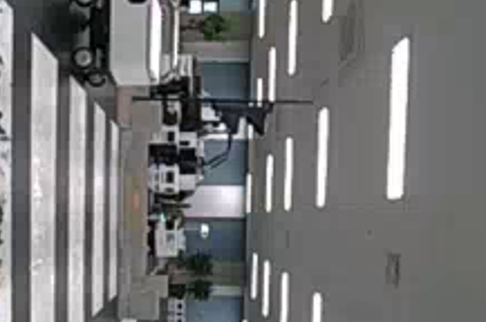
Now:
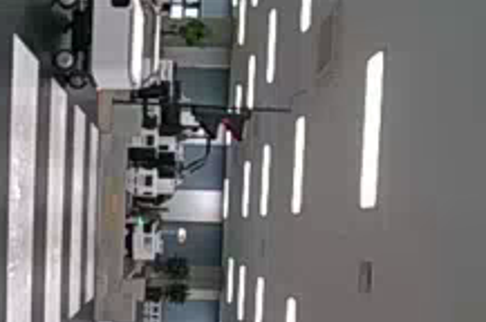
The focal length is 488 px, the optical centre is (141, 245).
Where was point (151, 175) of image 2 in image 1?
[172, 171]
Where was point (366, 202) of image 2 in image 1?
[392, 193]
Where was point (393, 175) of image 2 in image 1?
[420, 165]
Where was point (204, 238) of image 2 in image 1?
[227, 233]
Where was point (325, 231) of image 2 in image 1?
[351, 224]
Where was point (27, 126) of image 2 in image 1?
[48, 125]
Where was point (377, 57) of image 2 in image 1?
[402, 43]
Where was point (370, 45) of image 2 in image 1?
[395, 32]
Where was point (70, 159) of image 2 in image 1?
[91, 157]
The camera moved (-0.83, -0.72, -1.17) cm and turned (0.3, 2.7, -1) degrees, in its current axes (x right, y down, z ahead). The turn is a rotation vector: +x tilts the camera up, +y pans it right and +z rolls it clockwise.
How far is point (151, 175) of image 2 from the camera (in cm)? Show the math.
In image 1: (172, 171)
Lens distortion: small
Without the rotation = (172, 171) rotated by (-0.3, -2.7, 1) degrees = (150, 174)
Parallax in x = 150 - 151 = -1 px, too small to triangulate
Depth by eye ~ 928.2 cm
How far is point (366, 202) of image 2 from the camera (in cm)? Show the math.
In image 1: (392, 193)
Lens distortion: small
Without the rotation = (392, 193) rotated by (-0.3, -2.7, 1) degrees = (364, 201)
Parallax in x = 364 - 366 = -2 px, too small to triangulate
Depth by eye ~ 403.9 cm
